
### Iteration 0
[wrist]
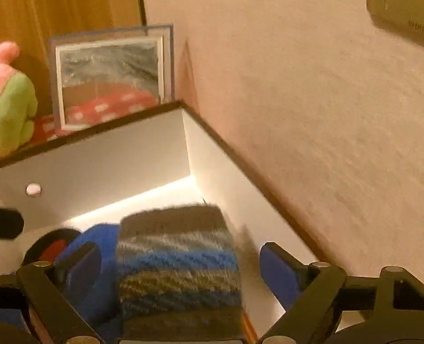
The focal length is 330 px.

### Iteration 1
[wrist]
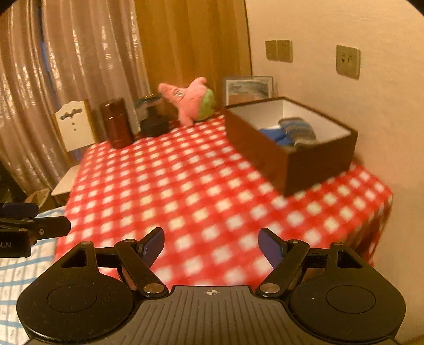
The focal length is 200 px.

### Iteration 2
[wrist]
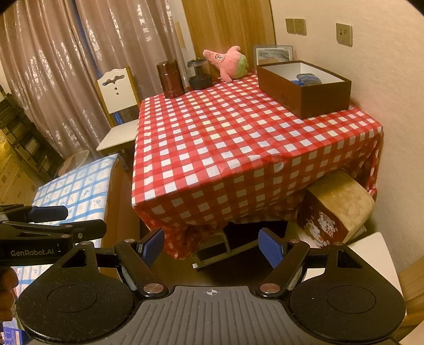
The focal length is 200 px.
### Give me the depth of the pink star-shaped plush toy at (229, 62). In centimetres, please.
~87.7 cm

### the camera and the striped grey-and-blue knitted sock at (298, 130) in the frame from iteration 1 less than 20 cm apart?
No

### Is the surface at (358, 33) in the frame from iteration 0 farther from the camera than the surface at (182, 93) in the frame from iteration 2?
No

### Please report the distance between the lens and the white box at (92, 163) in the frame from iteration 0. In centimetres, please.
~36.4 cm

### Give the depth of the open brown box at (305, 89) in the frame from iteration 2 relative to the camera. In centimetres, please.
~50.1 cm

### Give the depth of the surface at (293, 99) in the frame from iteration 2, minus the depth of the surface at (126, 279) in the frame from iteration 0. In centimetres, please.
33.4 cm

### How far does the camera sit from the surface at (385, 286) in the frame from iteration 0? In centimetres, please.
~7.8 cm

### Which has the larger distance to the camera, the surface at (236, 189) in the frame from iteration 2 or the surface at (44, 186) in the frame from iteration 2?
The surface at (44, 186) in the frame from iteration 2

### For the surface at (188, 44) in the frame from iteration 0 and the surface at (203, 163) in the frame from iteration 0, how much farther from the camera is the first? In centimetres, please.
~9.6 cm

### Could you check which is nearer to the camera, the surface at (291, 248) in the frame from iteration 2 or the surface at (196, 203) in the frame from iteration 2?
The surface at (291, 248) in the frame from iteration 2

